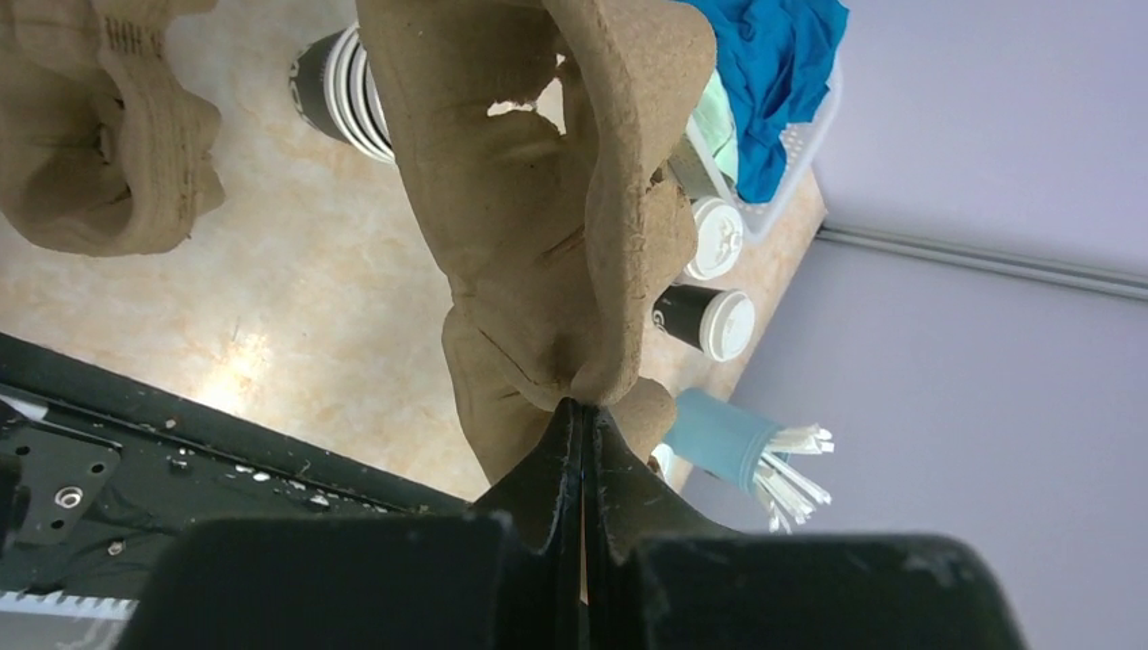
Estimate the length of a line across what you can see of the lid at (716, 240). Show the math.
True size ≈ 8.3 cm
Opposite edges: (712, 278), (721, 200)
Apparent size = sqrt((721 - 712)^2 + (278 - 200)^2) = 79 px
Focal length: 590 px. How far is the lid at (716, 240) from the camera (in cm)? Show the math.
Distance from the camera = focal length * true size / apparent size = 590 * 8.3 / 79 = 62.0 cm
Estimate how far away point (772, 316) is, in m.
1.038
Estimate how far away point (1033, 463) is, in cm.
80.3
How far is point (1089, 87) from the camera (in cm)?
61.9
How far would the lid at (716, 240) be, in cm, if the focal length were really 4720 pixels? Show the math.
Distance from the camera = focal length * true size / apparent size = 4720 * 8.3 / 79 = 495.9 cm
